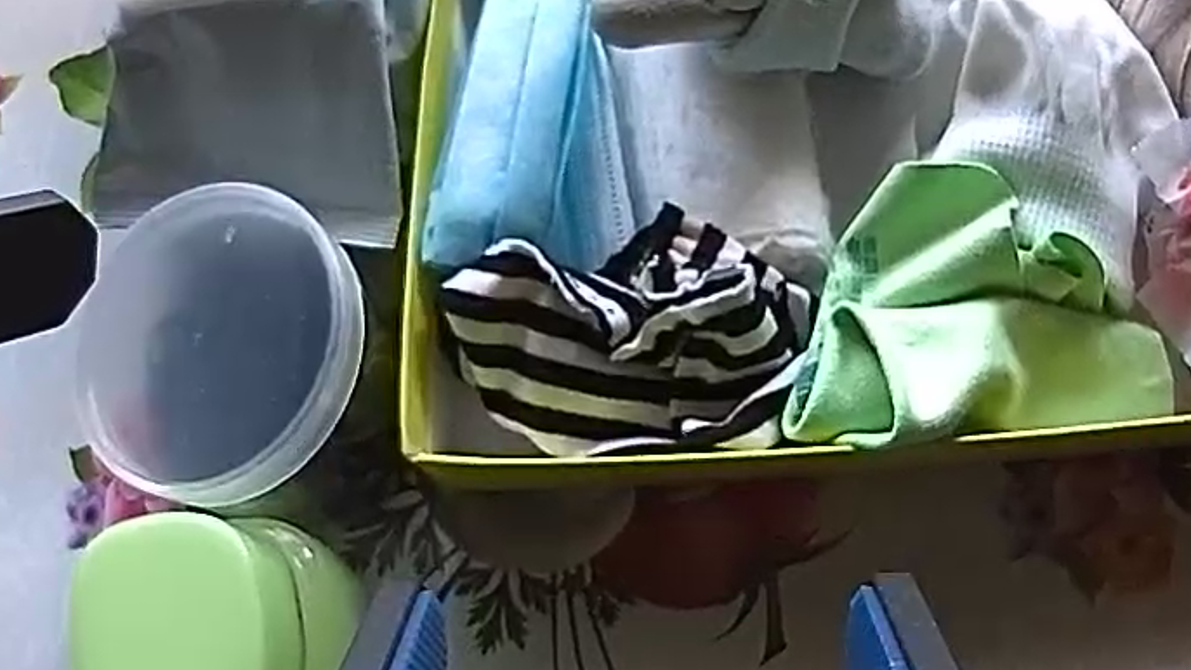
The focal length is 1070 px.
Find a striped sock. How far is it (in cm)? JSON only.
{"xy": [625, 332], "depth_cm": 22.8}
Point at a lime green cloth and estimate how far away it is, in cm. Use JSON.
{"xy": [964, 332], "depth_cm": 21.2}
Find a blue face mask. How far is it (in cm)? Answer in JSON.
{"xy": [530, 124], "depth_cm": 24.6}
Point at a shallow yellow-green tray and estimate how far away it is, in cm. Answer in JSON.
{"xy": [1007, 445], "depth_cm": 20.7}
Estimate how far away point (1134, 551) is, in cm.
22.6
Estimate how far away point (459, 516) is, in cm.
25.4
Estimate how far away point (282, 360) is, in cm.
21.0
